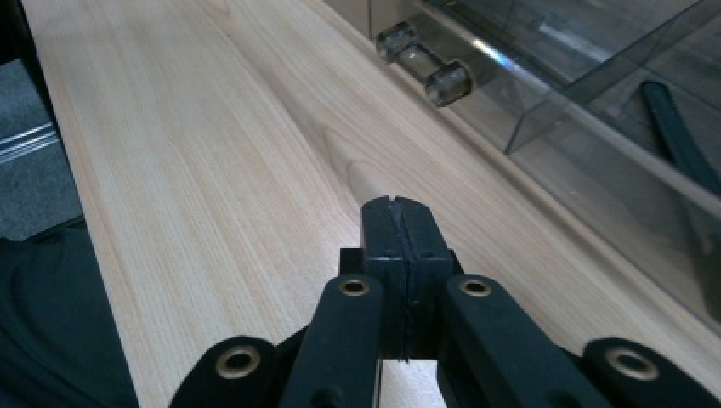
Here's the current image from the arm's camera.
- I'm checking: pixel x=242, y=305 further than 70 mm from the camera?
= Yes
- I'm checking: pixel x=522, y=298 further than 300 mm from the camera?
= No
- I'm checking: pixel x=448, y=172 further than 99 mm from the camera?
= Yes
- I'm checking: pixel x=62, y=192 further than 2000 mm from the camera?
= No
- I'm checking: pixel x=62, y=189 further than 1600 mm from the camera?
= No
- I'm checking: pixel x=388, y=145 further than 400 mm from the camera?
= No
